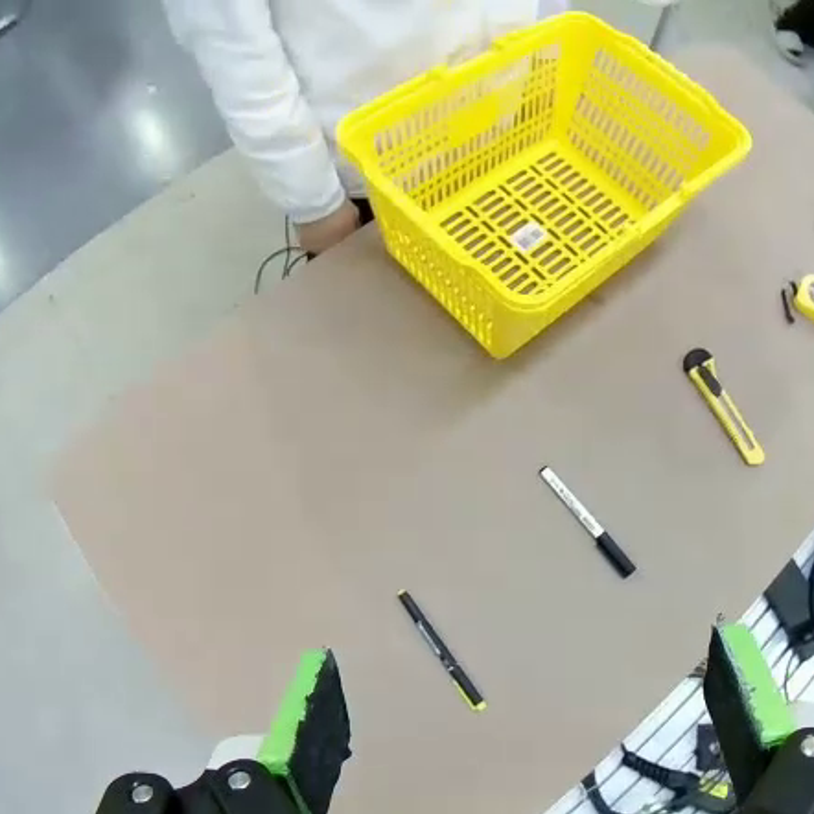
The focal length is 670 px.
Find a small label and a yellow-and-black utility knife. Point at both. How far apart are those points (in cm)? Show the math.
Small label: at (527, 234), depth ≈ 73.7 cm
Yellow-and-black utility knife: at (700, 363), depth ≈ 70.9 cm
Offset across the image ≈ 24.3 cm
Depth offset = 73.7 − 70.9 = 2.8 cm
Straight-line distance = √(offset across the image² + depth offset²) = √(24.3² + 2.8²) = 24.5 cm
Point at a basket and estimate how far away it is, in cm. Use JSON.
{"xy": [523, 166], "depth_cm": 77.1}
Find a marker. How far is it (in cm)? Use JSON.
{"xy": [614, 553], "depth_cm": 64.1}
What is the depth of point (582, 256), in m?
0.739
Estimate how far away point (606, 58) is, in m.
0.649
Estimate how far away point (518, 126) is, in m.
0.716
